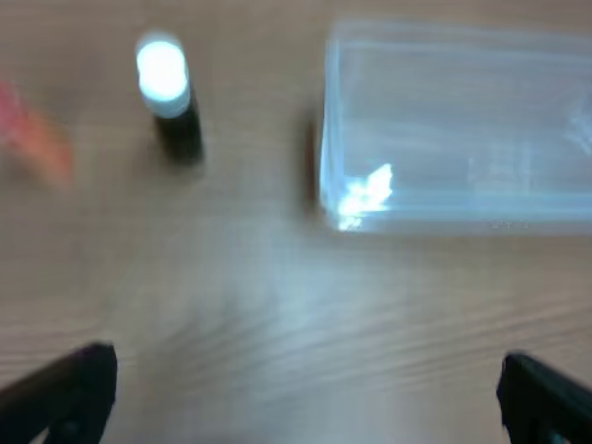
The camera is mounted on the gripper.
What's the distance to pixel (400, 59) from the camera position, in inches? 16.1 in
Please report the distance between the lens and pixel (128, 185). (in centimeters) 34.2 cm
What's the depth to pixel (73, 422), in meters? 0.082 m
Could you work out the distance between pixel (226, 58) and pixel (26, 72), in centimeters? 17.6 cm
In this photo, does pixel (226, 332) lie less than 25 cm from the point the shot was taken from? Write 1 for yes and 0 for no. 0
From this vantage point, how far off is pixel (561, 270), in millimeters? 370 mm
